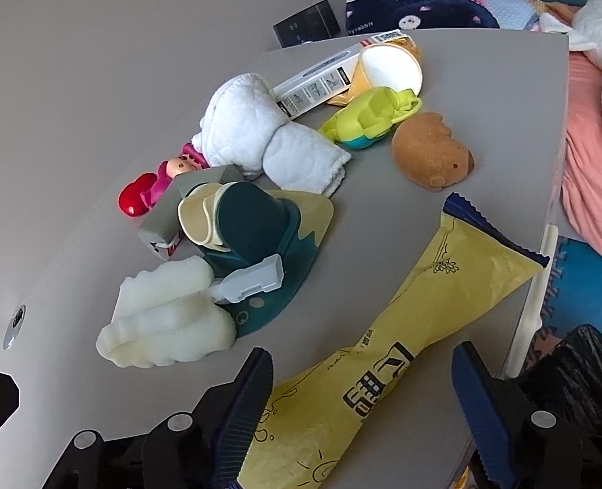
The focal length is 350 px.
The camera's distance to the green toy near 368,116 is greater than its distance to the long yellow snack wrapper near 408,331 by 8.6 centimeters.
The dark green holder near 249,229 sits 16.6 centimeters from the camera.
The depth of the black bag near 595,394 is 48.3 centimeters.
Looking through the camera, the white towel near 260,127 is about 20.4 centimeters away.
Of the two, the brown plush near 433,150 and the paper cup near 391,67, the farther is the paper cup.
The straight-line distance between the white carton near 328,79 and the white towel near 260,127 is 10.2 centimeters.
